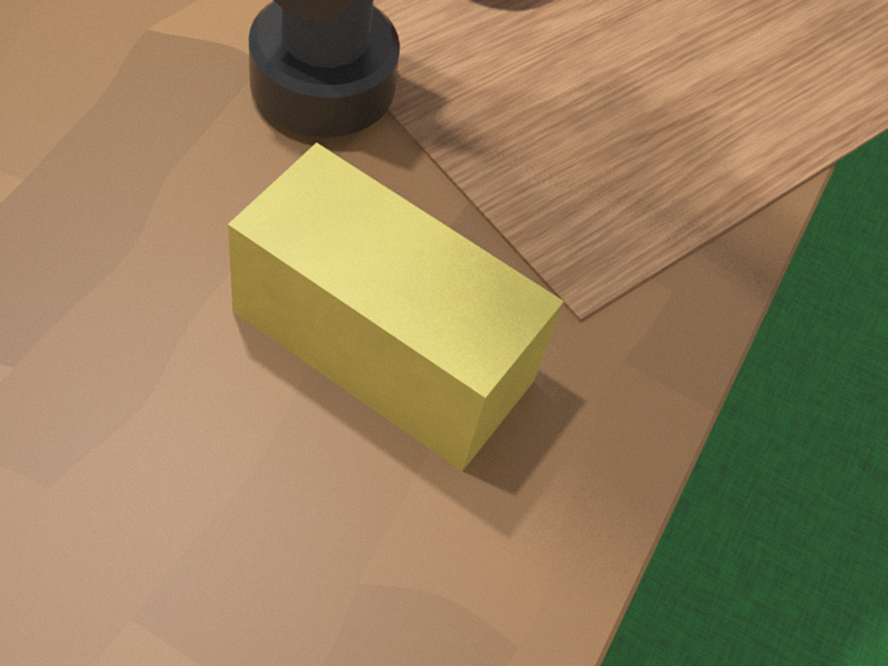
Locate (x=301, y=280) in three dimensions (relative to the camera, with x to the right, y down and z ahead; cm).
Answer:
(-5.5, -2.0, 46.1)

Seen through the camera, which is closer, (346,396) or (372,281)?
(372,281)

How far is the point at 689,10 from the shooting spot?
653mm

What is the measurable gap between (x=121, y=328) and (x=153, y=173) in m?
0.085

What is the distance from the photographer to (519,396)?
0.506 m

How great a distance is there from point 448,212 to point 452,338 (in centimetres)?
12.6

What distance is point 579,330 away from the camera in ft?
1.754

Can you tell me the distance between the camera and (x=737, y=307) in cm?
55.2

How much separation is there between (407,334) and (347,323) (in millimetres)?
28

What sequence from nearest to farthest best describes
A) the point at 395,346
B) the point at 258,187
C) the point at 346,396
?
the point at 395,346 → the point at 346,396 → the point at 258,187

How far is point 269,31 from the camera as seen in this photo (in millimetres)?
557

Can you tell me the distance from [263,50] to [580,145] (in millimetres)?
161

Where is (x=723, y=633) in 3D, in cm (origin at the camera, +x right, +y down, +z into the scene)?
(26.7, 28.6, 113.4)

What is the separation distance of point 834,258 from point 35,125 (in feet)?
3.483

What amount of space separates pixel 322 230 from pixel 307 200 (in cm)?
1.6

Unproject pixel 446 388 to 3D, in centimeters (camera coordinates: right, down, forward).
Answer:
(0.1, 2.1, 45.0)

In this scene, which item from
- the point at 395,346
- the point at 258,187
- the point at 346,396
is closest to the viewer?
the point at 395,346

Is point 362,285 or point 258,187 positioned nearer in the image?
point 362,285

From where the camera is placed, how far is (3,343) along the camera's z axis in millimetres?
496

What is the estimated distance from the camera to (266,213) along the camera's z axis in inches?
18.50

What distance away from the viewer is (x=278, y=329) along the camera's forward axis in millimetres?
502

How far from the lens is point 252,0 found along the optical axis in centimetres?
62.0
